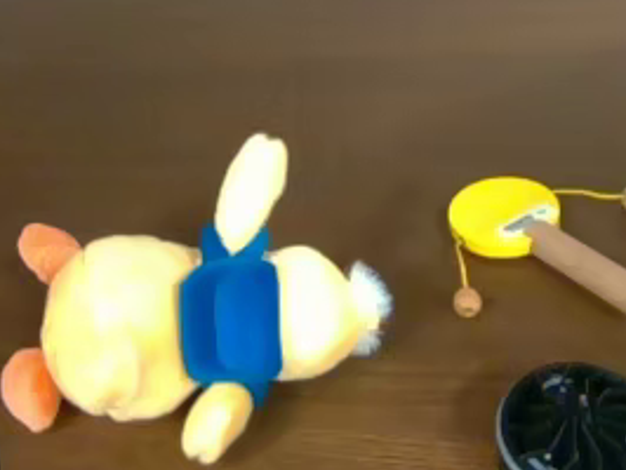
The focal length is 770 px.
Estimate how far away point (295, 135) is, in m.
0.436
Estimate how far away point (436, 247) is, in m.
0.349
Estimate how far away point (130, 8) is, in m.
0.612
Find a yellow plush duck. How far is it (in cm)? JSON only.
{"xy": [229, 318], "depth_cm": 26.2}
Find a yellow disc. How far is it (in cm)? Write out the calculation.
Position in the image: (495, 203)
Edge pixels: (448, 217), (558, 217)
Span in pixels = 558 - 448 = 110 px
Actual span ≈ 4.9 cm
Distance = focal length × actual span / span in pixels = 770 × 4.9 / 110 = 34.3 cm
